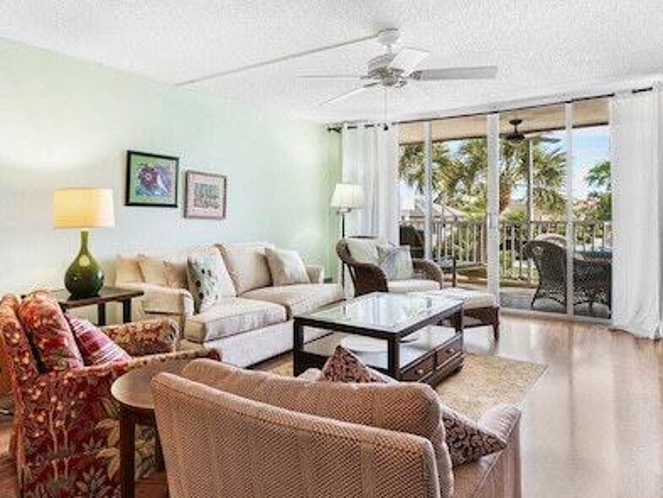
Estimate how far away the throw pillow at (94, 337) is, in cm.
202.3
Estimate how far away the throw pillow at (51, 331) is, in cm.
186.1
